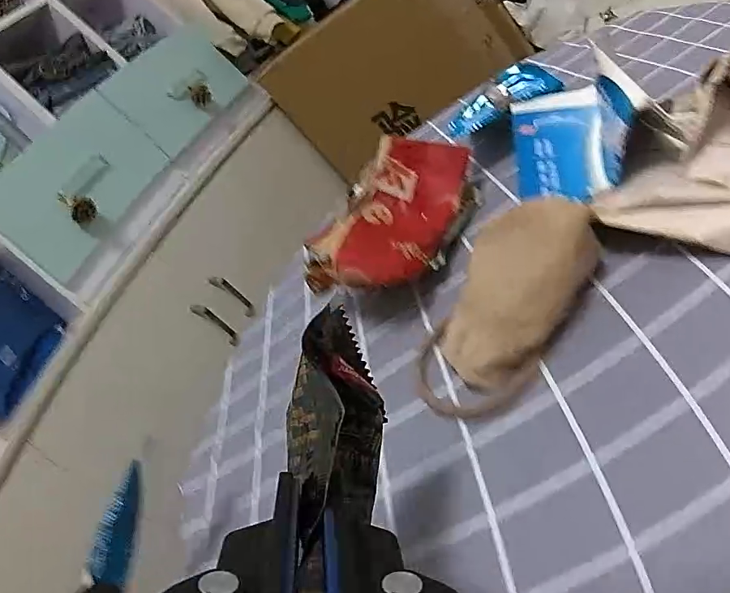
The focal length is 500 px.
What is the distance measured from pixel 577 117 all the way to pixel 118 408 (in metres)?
0.707

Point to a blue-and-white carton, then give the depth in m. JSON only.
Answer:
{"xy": [567, 141], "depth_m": 0.244}

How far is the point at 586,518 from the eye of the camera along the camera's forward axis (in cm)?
13.2

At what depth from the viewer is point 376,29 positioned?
0.904m

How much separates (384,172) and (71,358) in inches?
23.39

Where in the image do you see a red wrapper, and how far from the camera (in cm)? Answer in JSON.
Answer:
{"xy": [404, 217], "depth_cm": 27.2}

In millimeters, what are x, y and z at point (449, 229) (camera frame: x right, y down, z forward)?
(47, -38, 277)

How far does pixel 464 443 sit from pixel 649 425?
0.073 m

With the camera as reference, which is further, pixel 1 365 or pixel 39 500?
pixel 1 365

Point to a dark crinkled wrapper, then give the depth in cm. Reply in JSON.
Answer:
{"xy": [331, 419], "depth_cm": 11.7}

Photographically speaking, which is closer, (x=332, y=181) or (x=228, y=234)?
(x=228, y=234)

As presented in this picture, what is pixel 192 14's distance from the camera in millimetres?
1081

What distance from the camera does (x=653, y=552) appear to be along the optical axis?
0.110 meters

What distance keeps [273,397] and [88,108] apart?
86.8 centimetres

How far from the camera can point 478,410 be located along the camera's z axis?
0.191 meters

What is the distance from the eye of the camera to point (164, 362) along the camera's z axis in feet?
2.499

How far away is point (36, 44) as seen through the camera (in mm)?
891

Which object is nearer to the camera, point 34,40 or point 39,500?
point 39,500

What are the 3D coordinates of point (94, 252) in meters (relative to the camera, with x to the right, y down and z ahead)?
(-0.486, -0.092, 0.815)

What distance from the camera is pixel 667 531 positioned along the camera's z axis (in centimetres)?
11.2
